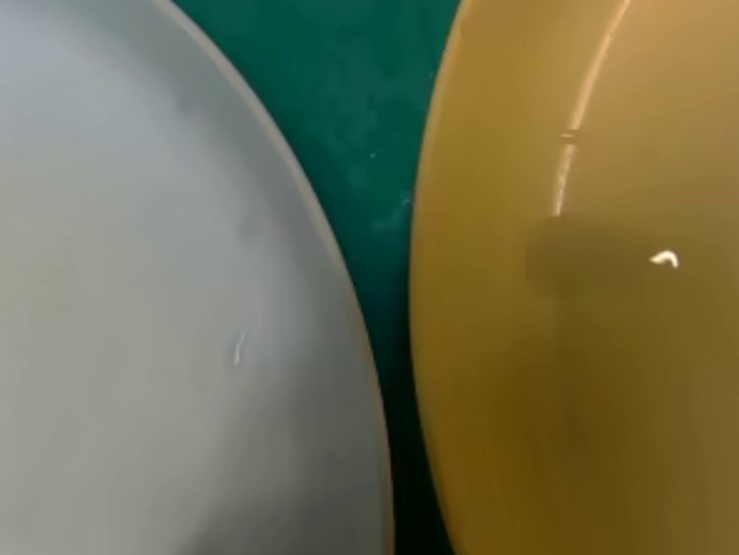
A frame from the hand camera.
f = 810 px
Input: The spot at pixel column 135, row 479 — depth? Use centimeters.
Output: roughly 11.7 centimeters
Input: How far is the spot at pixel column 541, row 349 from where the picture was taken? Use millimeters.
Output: roughly 108 millimeters
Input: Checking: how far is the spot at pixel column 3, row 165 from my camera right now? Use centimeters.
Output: roughly 12.6 centimeters
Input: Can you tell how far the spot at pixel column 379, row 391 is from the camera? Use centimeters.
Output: roughly 11.1 centimeters
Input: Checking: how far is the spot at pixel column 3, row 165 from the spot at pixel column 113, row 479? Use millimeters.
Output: roughly 53 millimeters
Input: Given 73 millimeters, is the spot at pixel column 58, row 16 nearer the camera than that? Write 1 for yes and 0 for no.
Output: 0
